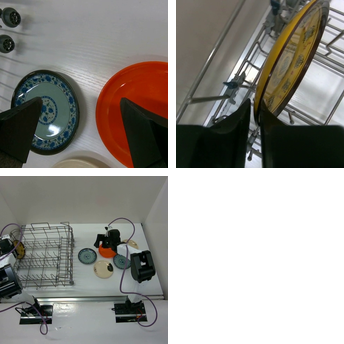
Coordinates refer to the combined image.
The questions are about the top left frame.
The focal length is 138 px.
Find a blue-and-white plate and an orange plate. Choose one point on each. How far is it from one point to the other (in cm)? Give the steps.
Blue-and-white plate: pixel (45, 110), depth ≈ 25.6 cm
Orange plate: pixel (149, 105), depth ≈ 19.2 cm
Offset across the image ≈ 16.5 cm
Depth offset = 25.6 − 19.2 = 6.4 cm
Distance = √(offset across the image² + depth offset²) = √(16.5² + 6.4²) = 17.7 cm
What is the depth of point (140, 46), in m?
0.202
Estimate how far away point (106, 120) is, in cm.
20.9
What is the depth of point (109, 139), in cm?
20.5
